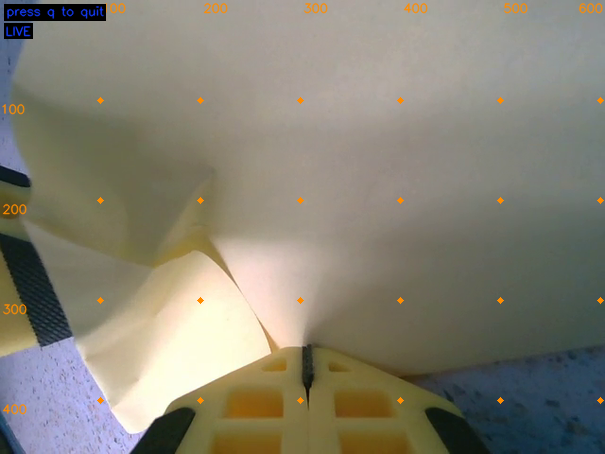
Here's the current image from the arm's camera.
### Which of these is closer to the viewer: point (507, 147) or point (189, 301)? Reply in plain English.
Point (507, 147), I think.

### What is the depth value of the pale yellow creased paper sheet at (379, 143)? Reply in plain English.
7.7 cm, roughly.

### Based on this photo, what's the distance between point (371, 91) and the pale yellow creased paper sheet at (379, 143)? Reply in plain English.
They're about 1.1 cm apart.

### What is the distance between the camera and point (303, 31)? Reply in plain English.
Maybe 8.6 cm.

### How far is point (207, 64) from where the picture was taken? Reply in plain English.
Roughly 10.9 cm.

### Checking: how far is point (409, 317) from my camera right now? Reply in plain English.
7.7 cm or so.

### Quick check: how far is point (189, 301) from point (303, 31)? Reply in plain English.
8.3 cm

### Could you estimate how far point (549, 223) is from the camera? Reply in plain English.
Close to 6.0 cm.

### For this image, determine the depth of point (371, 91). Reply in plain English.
The camera is 7.6 cm from point (371, 91).

